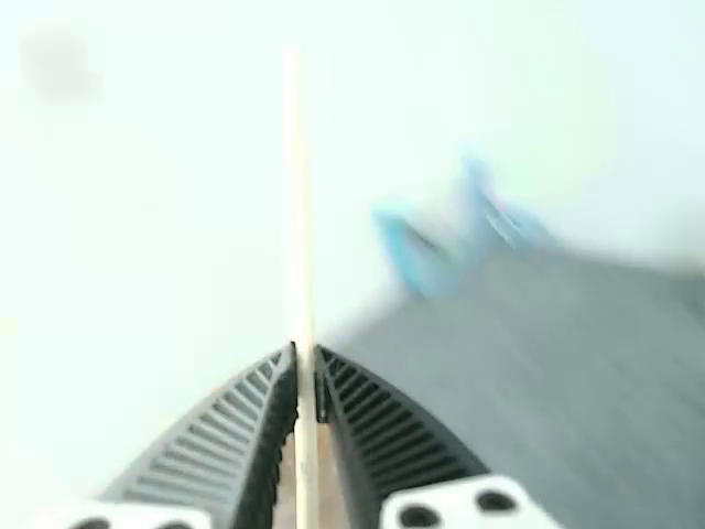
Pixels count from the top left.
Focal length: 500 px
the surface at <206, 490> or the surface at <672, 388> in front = The surface at <206, 490>.
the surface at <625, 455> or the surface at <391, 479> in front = The surface at <391, 479>.
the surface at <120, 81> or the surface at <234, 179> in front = The surface at <120, 81>.
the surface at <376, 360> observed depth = 59 cm.
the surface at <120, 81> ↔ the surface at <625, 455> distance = 53 cm.
